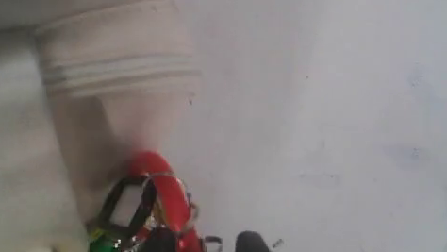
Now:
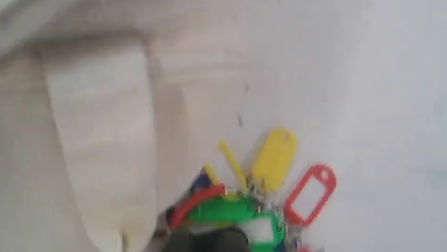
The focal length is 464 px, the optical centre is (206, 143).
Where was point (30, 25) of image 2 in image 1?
out of view
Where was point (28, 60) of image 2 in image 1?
out of view
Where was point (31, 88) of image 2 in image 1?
out of view
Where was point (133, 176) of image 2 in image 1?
[41, 208]
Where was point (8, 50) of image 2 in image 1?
out of view
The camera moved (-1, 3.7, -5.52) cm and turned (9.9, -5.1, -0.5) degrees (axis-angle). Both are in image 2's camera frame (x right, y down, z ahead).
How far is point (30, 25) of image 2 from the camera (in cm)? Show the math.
In image 1: out of view, so can't triangulate
Depth by eye ≈ 16.8 cm
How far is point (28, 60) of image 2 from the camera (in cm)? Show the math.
In image 1: out of view, so can't triangulate
Depth by eye ≈ 18.8 cm
